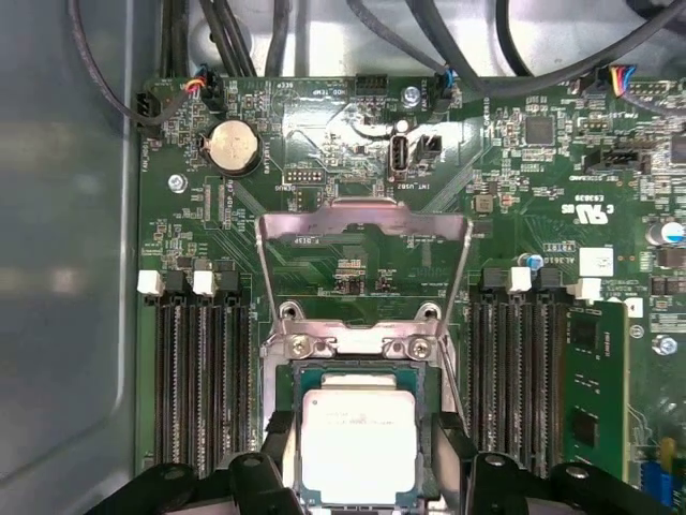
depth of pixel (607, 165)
around 16.0 centimeters
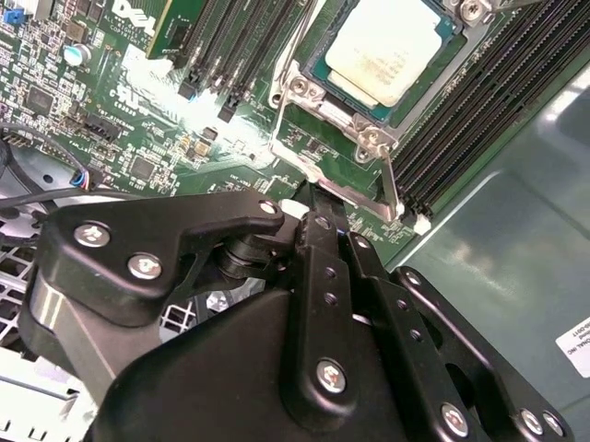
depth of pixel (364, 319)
around 9.4 centimeters
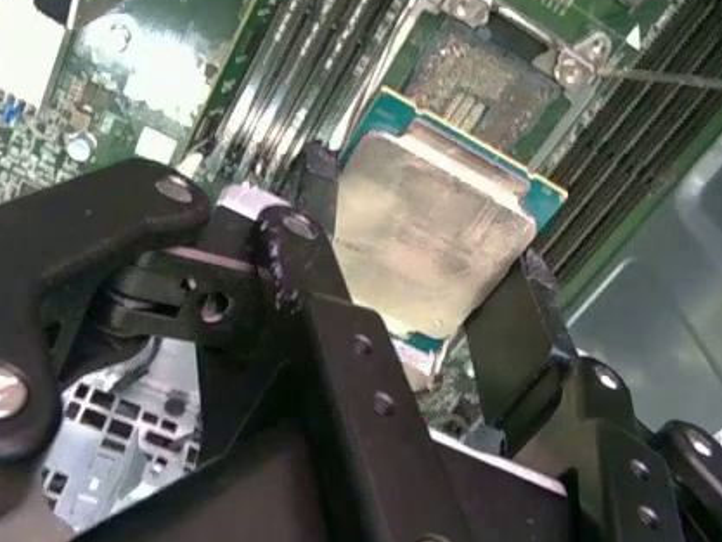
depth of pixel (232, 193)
around 12.4 centimeters
